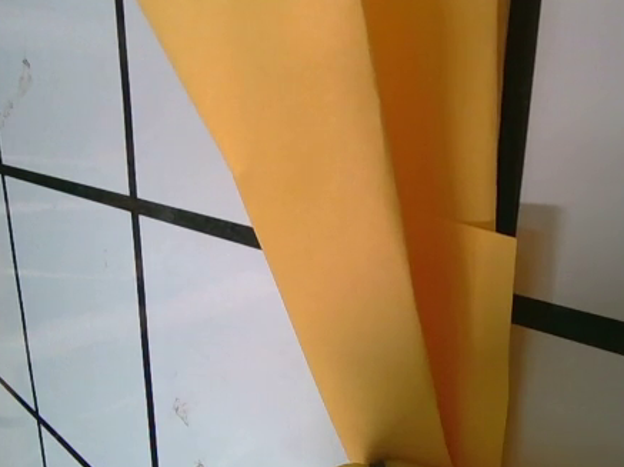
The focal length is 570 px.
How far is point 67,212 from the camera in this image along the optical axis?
0.580 ft

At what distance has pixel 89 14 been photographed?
0.480 feet

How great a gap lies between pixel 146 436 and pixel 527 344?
12.5cm

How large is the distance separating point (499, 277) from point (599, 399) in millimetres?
19

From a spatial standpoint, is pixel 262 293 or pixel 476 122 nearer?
pixel 476 122

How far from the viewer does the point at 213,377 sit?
0.422 feet

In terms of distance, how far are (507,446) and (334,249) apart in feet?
0.120

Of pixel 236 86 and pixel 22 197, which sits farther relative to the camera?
pixel 22 197

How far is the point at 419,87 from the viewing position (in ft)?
0.226

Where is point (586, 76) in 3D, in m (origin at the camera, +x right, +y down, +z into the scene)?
(0.030, -0.017, 0.061)

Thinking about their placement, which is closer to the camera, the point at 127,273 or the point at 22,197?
the point at 127,273

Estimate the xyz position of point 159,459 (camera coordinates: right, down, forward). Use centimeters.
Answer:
(-4.3, 6.3, 15.7)

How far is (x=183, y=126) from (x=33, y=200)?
0.326ft

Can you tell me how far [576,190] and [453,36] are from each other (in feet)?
0.075

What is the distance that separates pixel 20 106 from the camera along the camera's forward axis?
19.1cm

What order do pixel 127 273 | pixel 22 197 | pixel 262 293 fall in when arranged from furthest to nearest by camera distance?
pixel 22 197, pixel 127 273, pixel 262 293

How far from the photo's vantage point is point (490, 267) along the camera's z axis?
0.223ft

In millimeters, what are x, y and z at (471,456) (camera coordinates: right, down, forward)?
(22, 31, 74)

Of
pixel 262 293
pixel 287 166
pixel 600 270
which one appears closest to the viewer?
pixel 600 270

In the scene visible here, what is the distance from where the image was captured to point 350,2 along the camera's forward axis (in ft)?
0.229

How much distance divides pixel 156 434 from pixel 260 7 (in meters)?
0.120

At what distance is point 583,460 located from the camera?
2.58 inches

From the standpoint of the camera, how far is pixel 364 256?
0.077m
